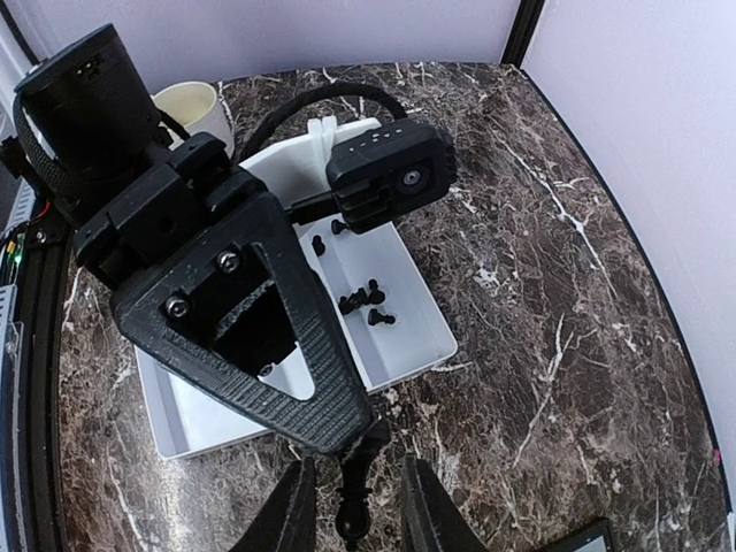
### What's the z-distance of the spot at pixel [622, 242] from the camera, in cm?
43.6

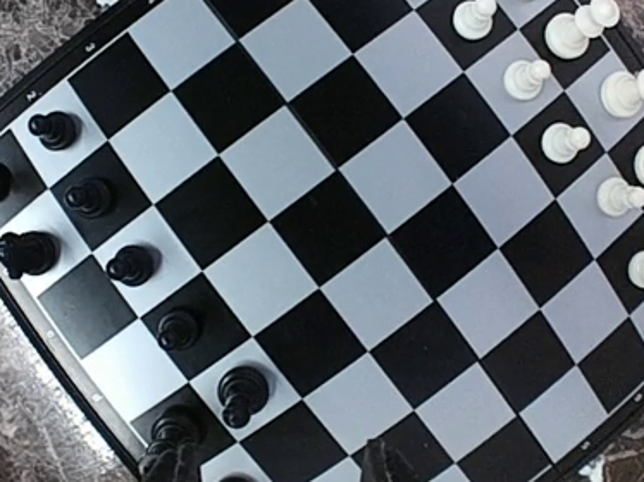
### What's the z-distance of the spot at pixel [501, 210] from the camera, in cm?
22.6

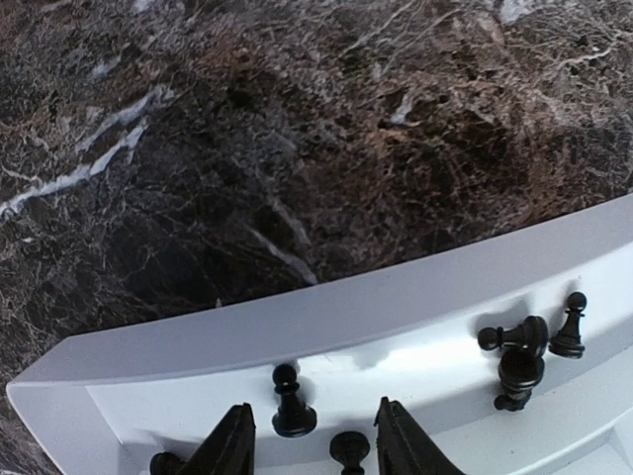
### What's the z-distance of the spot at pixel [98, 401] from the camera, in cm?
11.6

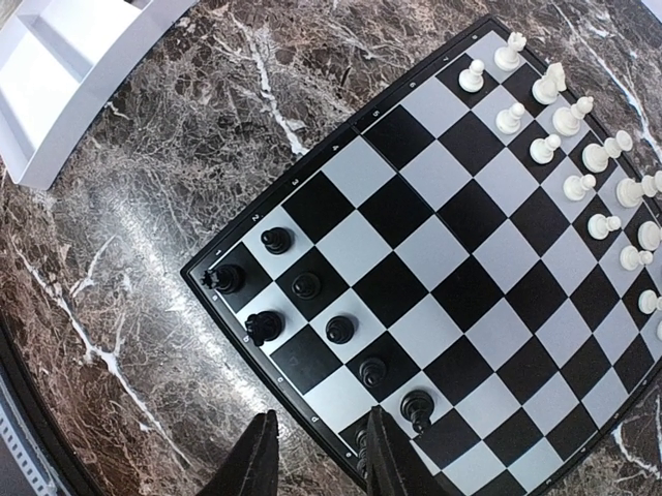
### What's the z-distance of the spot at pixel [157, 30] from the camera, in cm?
24.2

